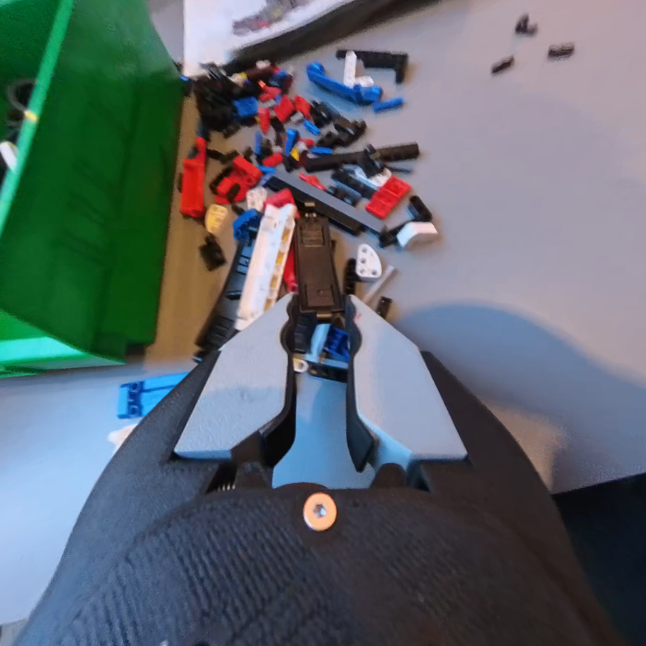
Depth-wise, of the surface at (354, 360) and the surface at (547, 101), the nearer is the surface at (354, 360).
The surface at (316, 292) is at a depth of 15.9 centimetres.
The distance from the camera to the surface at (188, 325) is 20.1 centimetres.
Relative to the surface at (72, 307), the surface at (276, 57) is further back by 12.5 centimetres.
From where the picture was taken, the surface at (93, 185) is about 15.5 centimetres away.
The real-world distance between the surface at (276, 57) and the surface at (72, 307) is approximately 29.1 centimetres.
